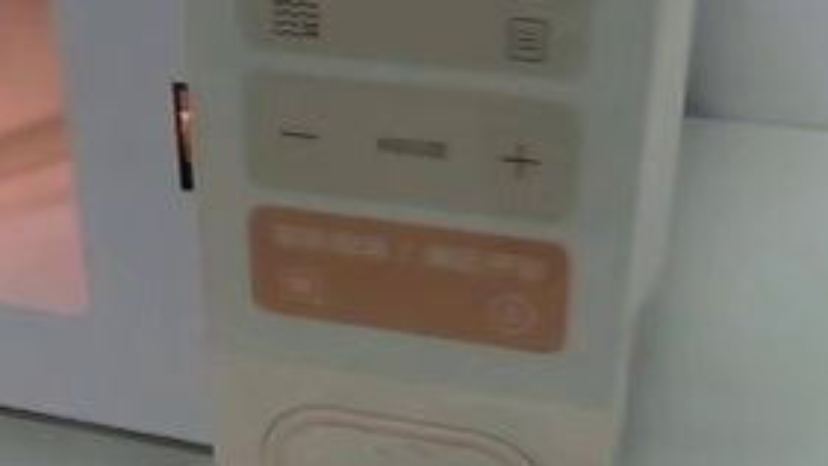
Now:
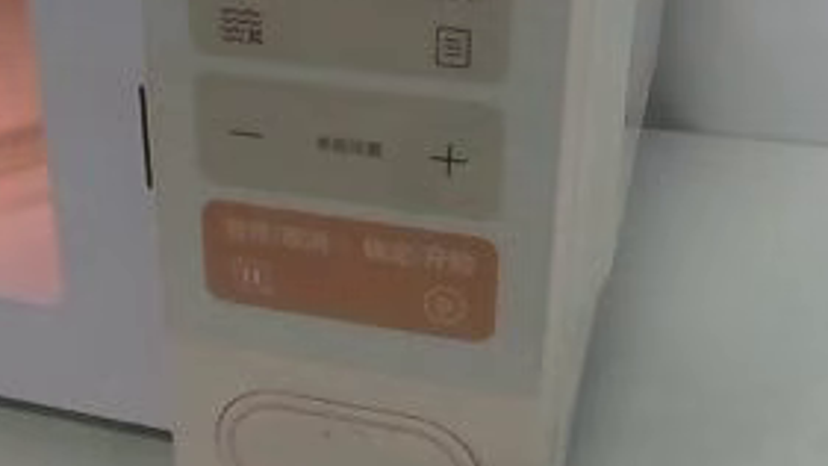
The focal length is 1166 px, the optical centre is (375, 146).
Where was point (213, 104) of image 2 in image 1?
[263, 103]
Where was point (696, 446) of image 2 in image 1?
[736, 453]
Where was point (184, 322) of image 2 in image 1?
[227, 335]
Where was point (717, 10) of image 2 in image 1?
out of view
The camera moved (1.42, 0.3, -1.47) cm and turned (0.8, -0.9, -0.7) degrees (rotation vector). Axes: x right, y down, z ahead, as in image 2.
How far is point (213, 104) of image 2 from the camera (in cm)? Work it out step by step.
Match in image 1: (263, 103)
Lens distortion: small
Without the rotation = (263, 103) rotated by (-0.8, 0.9, 0.7) degrees = (282, 118)
Shift in x = 282 - 213 = 69 px
Pixels from centre = 282 - 375 = -93 px
Depth = (focal length * move right - pixels from centre * move ahead) / shift = (1166 * 1.42 - (-93) * (-1.47)) / 69 = (1655.72 - 136.71) / 69 = 1519.01 / 69 = 22.0 cm
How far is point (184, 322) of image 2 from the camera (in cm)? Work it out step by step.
Match in image 1: (227, 335)
Lens distortion: small
Without the rotation = (227, 335) rotated by (-0.8, 0.9, 0.7) degrees = (243, 350)
Shift in x = 243 - 184 = 59 px
Pixels from centre = 243 - 375 = -132 px
Depth = (focal length * move right - pixels from centre * move ahead) / shift = (1166 * 1.42 - (-132) * (-1.47)) / 59 = (1655.72 - 194.04) / 59 = 1461.68 / 59 = 24.8 cm
